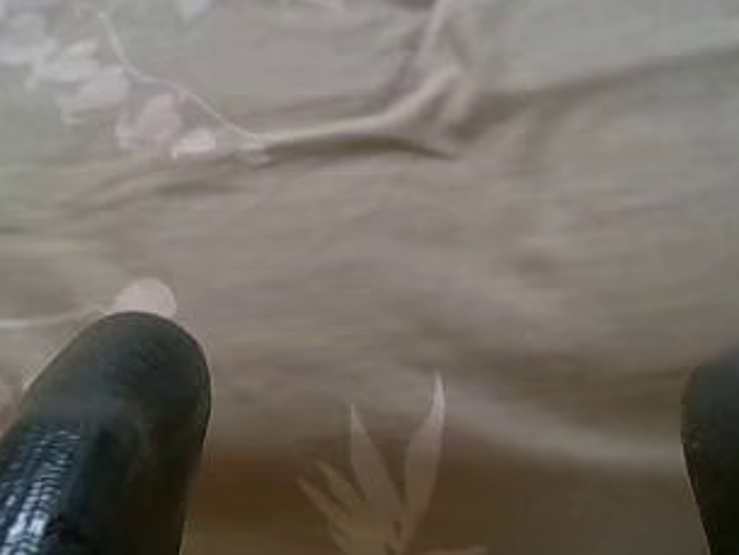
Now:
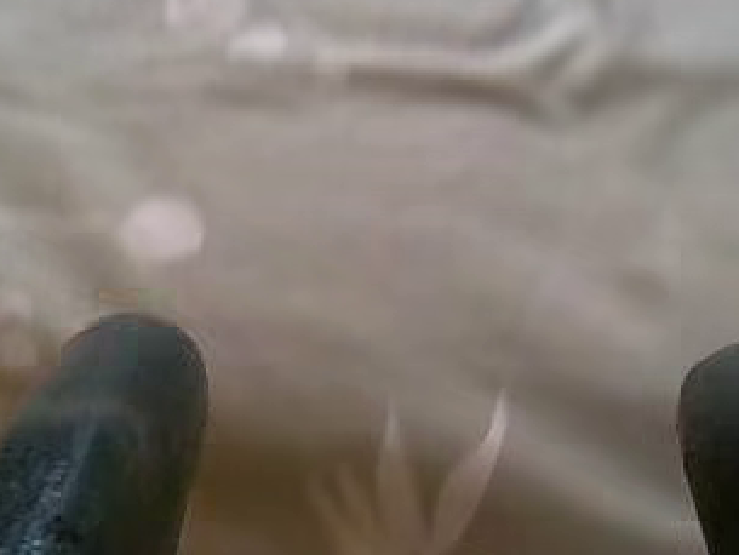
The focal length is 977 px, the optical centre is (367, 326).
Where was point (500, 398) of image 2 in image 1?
[436, 378]
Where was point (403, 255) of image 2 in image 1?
[338, 283]
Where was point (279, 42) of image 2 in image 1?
[210, 140]
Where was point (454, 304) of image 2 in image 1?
[385, 311]
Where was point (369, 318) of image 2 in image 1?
[320, 337]
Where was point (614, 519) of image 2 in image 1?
[550, 455]
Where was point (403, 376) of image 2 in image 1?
[355, 377]
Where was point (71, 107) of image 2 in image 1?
[55, 227]
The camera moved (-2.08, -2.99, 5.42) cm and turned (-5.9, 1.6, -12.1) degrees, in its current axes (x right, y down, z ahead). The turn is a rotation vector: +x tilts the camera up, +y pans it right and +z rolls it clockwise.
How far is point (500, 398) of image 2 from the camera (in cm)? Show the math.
Match in image 1: (436, 378)
Lens distortion: small
With the camera's turn undone = (436, 378) rotated by (5.9, -1.6, 12.1) degrees = (407, 288)
Parallax in y = 288 - 398 = -110 px
Pixels from centre = 288 - 326 = -38 px
Depth = (focal length × move down - pixels from centre × move ahead) / parallax = (977 × (-2.99) - (-38) × 5.42) / (-110) = (-2921.23 - (-205.96)) / (-110) = -2715.27 / (-110) = 24.7 cm
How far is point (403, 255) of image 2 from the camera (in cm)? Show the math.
Match in image 1: (338, 283)
Lens distortion: small
With the camera's turn undone = (338, 283) rotated by (5.9, -1.6, 12.1) degrees = (331, 174)
Parallax in y = 174 - 255 = -81 px
Pixels from centre = 174 - 326 = -152 px
Depth = (focal length × move down - pixels from centre × move ahead) / parallax = (977 × (-2.99) - (-152) × 5.42) / (-81) = (-2921.23 - (-823.84)) / (-81) = -2097.39 / (-81) = 25.9 cm
